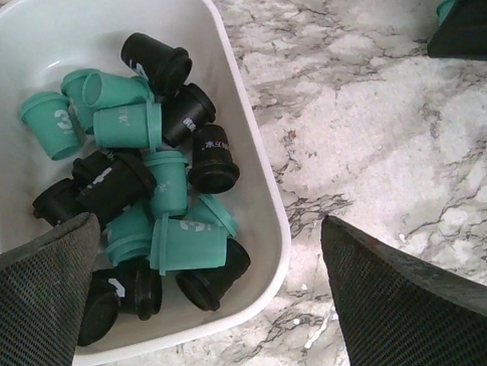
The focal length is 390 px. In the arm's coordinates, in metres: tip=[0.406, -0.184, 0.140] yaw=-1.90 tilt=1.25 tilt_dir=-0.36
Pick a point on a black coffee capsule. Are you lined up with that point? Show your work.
Black coffee capsule: at (205, 287)
Going straight down, the gripper lands at: (190, 258)
Offset right in the picture ≈ 0.009 m
Offset up in the picture ≈ -0.015 m
Picture right, in the arm's axes = (cos(yaw), sin(yaw)) = (cos(-1.90), sin(-1.90)) = (-0.323, -0.946)
Picture up, in the arm's axes = (-sin(yaw), cos(yaw)) = (0.946, -0.323)
Move = offset right · picture right + offset up · picture up = 0.009 · (-0.323, -0.946) + (-0.015) · (0.946, -0.323) = (-0.017, -0.004) m
Goal = tip + move = (0.406, -0.184) + (-0.017, -0.004) = (0.389, -0.188) m
Length of the move = √((-0.017)² + (-0.004)²) = 0.017 m
Lined up (within 0.02 m)? 0.017 < 0.02, so yes
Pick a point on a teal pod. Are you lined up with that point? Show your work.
Teal pod: at (46, 116)
Going straight down, the gripper lands at: (190, 258)
Offset right in the picture ≈ -0.102 m
Offset up in the picture ≈ 0.099 m
Picture right, in the arm's axes = (cos(yaw), sin(yaw)) = (cos(-1.90), sin(-1.90)) = (-0.323, -0.946)
Picture up, in the arm's axes = (-sin(yaw), cos(yaw)) = (0.946, -0.323)
Move = offset right · picture right + offset up · picture up = -0.102 · (-0.323, -0.946) + 0.099 · (0.946, -0.323) = (0.127, 0.065) m
Goal = tip + move = (0.406, -0.184) + (0.127, 0.065) = (0.533, -0.119) m
Length of the move = √(0.127² + 0.065²) = 0.143 m
Lined up (within 0.02 m)? 0.143 ≥ 0.02, so no
